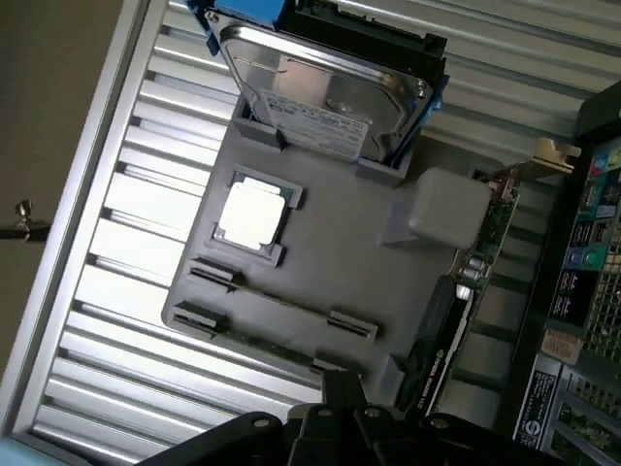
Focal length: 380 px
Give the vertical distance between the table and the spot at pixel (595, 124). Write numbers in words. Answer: Three centimetres.
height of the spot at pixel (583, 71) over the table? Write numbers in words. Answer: Zero centimetres.
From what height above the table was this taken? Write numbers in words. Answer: Thirty centimetres.
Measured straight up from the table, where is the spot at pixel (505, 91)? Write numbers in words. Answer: Zero centimetres.
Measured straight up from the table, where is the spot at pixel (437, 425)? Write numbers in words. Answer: Twenty centimetres.
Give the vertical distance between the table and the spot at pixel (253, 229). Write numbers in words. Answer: Two centimetres.
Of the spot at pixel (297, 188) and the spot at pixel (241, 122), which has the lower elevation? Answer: The spot at pixel (297, 188).
